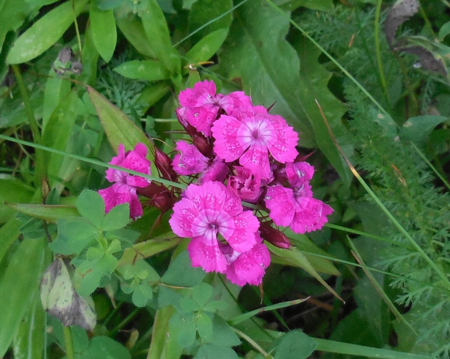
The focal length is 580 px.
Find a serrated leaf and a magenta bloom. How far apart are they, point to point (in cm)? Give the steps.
Serrated leaf: at (119, 125), depth ≈ 17.5 cm
Magenta bloom: at (212, 222), depth ≈ 14.4 cm
Gap in the image plane ≈ 3.9 cm
Depth gap = 17.5 - 14.4 = 3.1 cm
Straight-line distance = √(gap in the image plane² + depth gap²) = √(3.9² + 3.1²) = 5.0 cm
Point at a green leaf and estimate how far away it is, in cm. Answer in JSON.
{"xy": [326, 102], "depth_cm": 20.1}
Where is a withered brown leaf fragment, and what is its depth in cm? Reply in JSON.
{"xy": [65, 298], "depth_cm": 16.2}
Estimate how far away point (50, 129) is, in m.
0.18
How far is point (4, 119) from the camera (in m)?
0.20
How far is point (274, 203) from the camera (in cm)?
14.8
